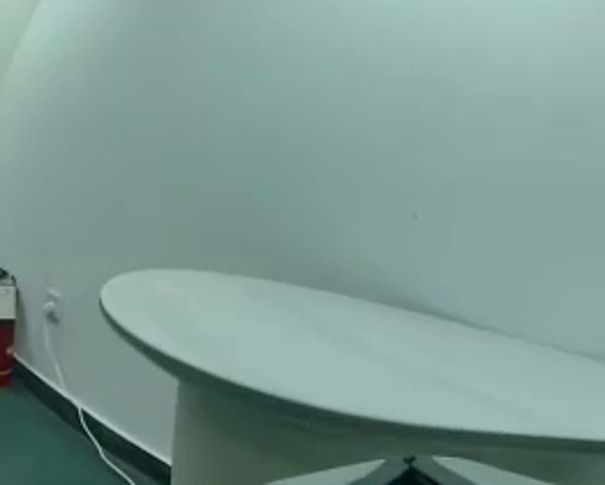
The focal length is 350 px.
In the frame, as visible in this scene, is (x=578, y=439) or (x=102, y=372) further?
(x=102, y=372)

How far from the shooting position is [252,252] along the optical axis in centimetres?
95.3

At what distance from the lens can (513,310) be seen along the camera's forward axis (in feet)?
2.19

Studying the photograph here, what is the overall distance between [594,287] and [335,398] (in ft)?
2.48

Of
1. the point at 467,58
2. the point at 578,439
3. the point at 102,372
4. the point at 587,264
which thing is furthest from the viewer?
the point at 102,372

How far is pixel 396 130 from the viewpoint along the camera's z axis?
836mm

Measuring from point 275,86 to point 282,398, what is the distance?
38.34 inches

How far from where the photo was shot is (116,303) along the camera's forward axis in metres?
0.28

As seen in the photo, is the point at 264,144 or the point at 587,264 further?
the point at 264,144

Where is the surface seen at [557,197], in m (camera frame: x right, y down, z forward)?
(0.570, -0.123, 0.657)

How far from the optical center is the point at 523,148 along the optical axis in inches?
27.72

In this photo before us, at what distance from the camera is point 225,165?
1.03 metres

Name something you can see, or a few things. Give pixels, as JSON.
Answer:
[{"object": "pedestal", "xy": [259, 446]}]

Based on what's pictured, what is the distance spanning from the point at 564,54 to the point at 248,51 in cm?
89.6

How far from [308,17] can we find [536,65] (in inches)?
26.15

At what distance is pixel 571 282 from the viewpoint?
0.62 m

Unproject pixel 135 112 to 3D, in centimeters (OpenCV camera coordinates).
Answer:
(-59.2, -45.0, 122.5)

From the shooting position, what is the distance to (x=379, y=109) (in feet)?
2.82
